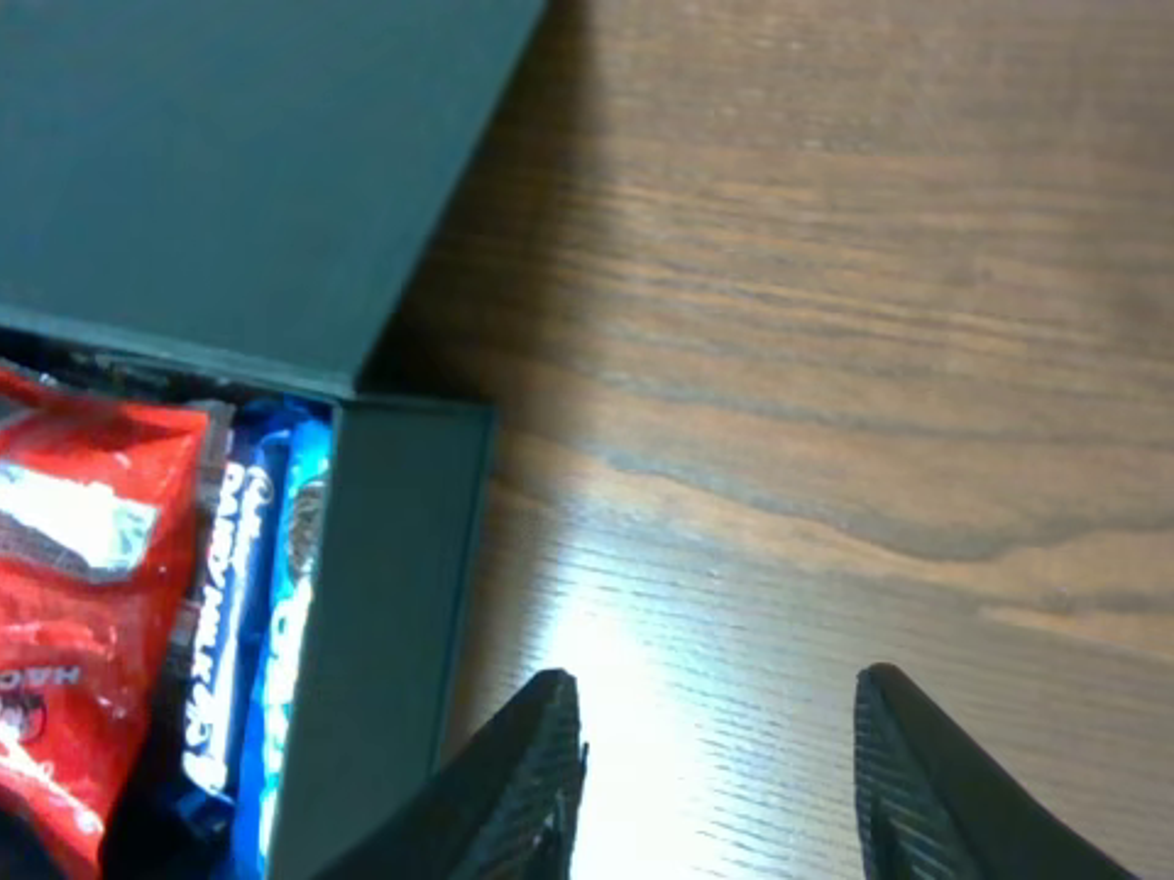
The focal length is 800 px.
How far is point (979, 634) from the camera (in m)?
0.242
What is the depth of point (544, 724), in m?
0.081
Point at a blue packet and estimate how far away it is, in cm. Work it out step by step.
Pixel: (238, 553)
Endpoints: (193, 825), (266, 413)
Size in pixels = √((266 - 193)² + (825 - 413)²) = 418 px
Actual size ≈ 14.0 cm
Depth = focal length · actual size / size in pixels = 800 · 14.0 / 418 = 26.8 cm
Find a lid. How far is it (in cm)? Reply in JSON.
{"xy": [201, 155], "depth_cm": 23.5}
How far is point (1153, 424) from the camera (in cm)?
23.2
